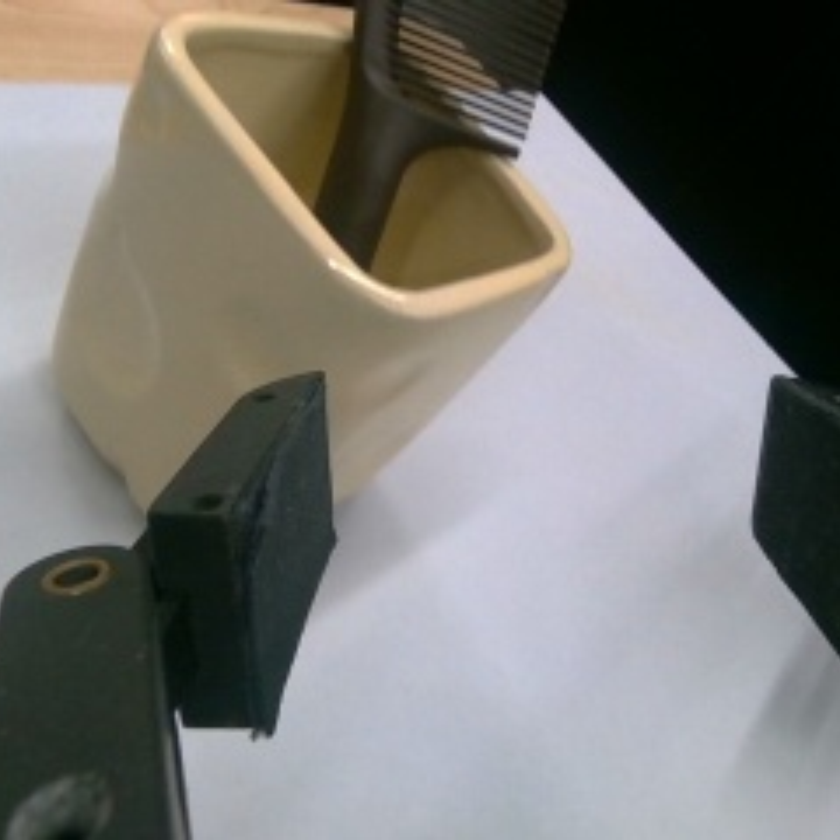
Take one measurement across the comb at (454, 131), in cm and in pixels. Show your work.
True size: about 4.4 cm
Endpoints: (346, 109), (518, 145)
Size in pixels = sqrt((518 - 346)^2 + (145 - 109)^2) = 176 px
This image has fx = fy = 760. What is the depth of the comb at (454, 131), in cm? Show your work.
Depth = focal length * true size / size in pixels = 760 * 4.4 / 176 = 19.0 cm
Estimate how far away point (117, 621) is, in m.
0.06
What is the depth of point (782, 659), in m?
0.33
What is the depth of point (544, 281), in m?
0.18
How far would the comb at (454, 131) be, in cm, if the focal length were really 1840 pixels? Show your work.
Depth = focal length * true size / size in pixels = 1840 * 4.4 / 176 = 46.0 cm
